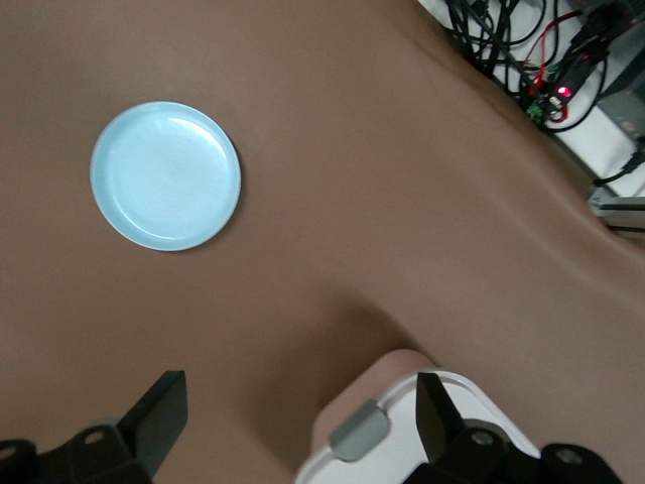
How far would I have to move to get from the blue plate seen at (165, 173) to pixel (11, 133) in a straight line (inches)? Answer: The straight-line distance between the blue plate seen at (165, 173) and pixel (11, 133) is 7.8 inches.
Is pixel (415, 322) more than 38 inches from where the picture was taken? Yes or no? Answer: No
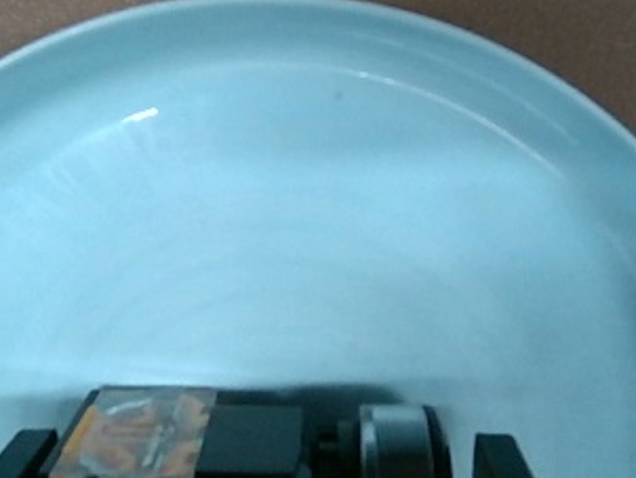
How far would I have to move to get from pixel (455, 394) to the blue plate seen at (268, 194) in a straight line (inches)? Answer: The straight-line distance between pixel (455, 394) and the blue plate seen at (268, 194) is 2.1 inches.
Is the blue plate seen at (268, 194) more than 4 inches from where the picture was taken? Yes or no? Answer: Yes
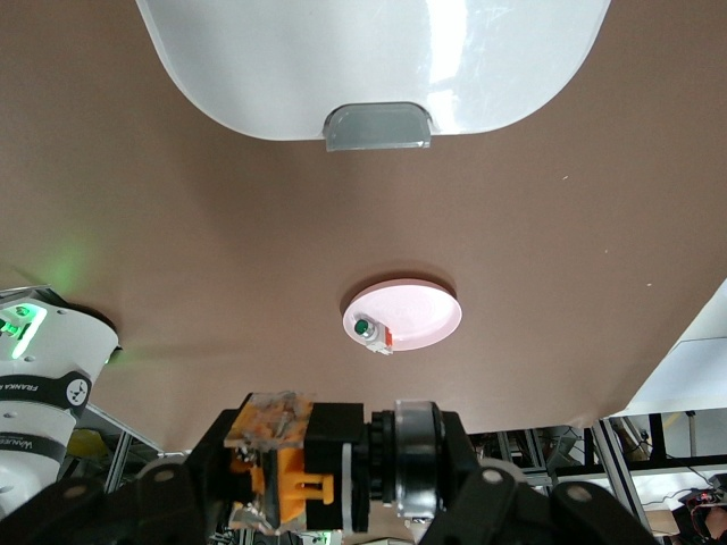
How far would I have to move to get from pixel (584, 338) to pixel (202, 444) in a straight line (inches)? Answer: The straight-line distance between pixel (584, 338) and pixel (202, 444) is 30.8 inches.
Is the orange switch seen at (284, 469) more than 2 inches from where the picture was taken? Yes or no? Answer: Yes
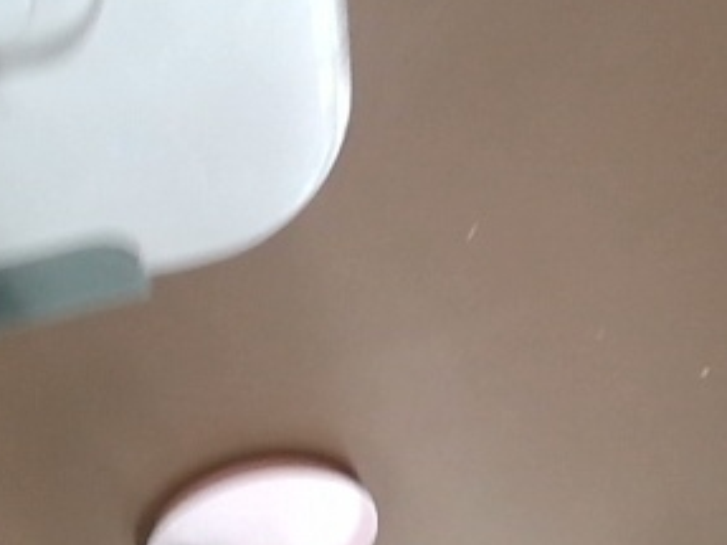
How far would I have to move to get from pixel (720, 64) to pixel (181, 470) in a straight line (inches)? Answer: The straight-line distance between pixel (720, 64) and pixel (181, 470) is 17.6 inches.
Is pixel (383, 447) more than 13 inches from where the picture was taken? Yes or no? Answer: Yes
